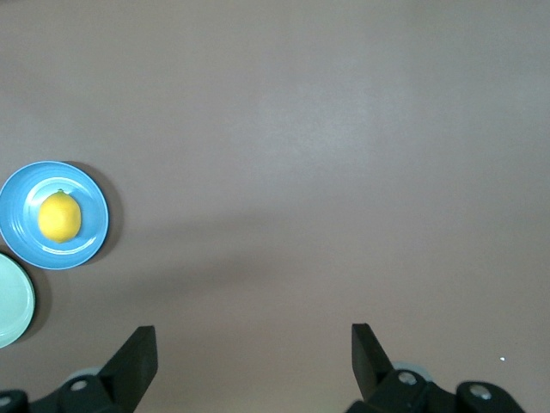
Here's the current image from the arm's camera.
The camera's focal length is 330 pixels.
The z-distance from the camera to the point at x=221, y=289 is sixty-four centimetres.
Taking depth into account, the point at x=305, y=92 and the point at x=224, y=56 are sixteen centimetres apart.
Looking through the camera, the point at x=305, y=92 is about sixty centimetres away.
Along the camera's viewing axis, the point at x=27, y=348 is sixty-five centimetres out.
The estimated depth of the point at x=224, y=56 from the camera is fifty-nine centimetres.
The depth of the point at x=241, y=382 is sixty-six centimetres.
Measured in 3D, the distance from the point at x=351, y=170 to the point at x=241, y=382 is forty-seven centimetres.
